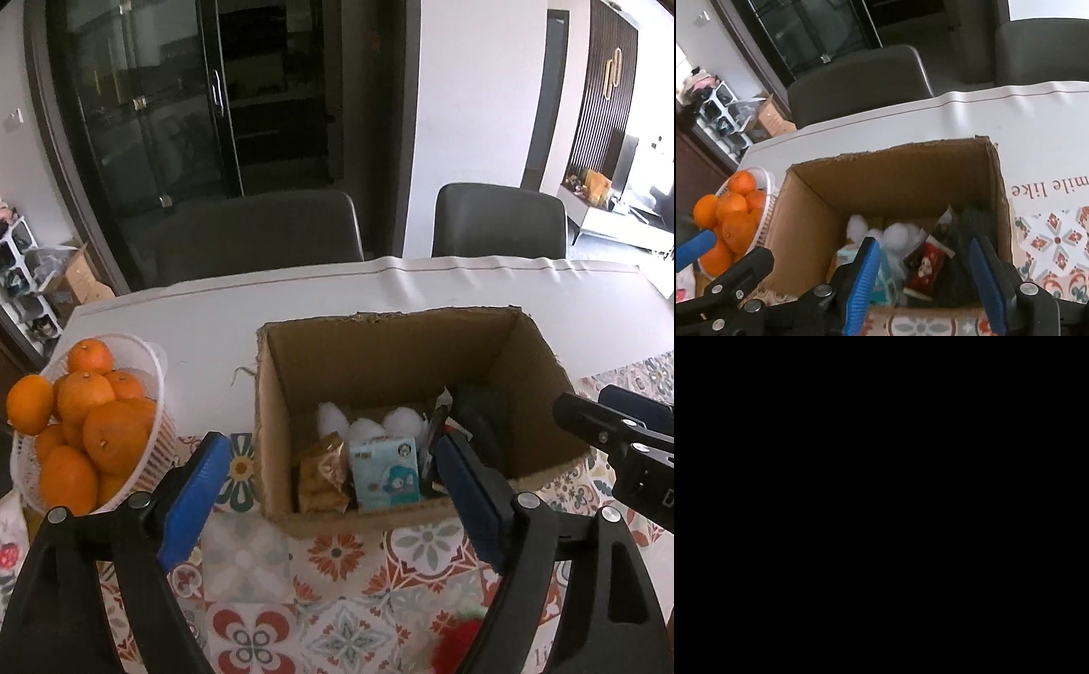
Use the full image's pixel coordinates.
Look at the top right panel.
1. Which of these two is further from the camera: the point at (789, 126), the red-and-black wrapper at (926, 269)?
The point at (789, 126), I'd say.
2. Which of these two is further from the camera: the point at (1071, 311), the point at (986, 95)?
The point at (986, 95), I'd say.
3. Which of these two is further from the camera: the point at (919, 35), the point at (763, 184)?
The point at (919, 35), I'd say.
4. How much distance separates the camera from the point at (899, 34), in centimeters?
Approximately 259.9 centimeters.
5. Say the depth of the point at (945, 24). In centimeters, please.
Close to 237.9 centimeters.
